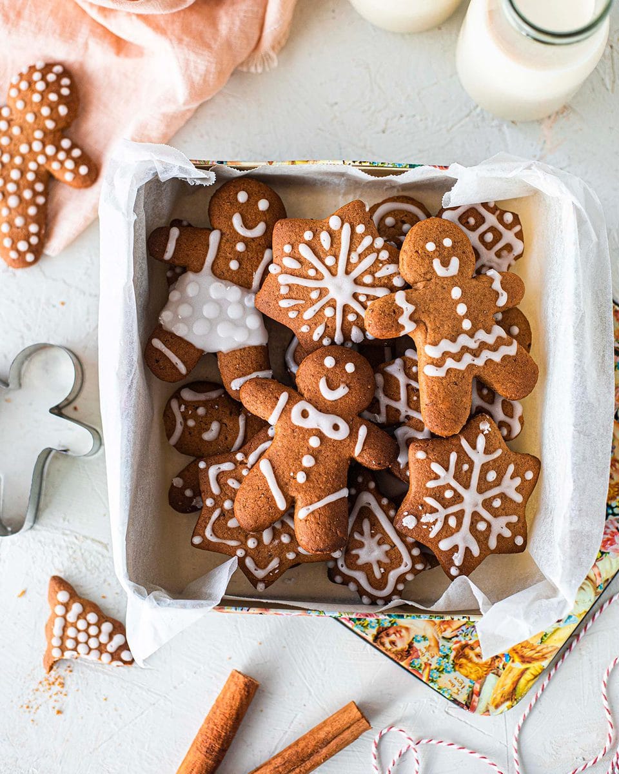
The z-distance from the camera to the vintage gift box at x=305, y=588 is 52 centimeters.
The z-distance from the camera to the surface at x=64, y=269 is 54 centimeters.
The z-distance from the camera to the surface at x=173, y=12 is 52 centimeters.
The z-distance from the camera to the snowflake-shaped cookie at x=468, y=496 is 49 centimeters.
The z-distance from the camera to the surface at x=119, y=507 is 47 centimeters.
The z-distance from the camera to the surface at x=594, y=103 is 54 centimeters.
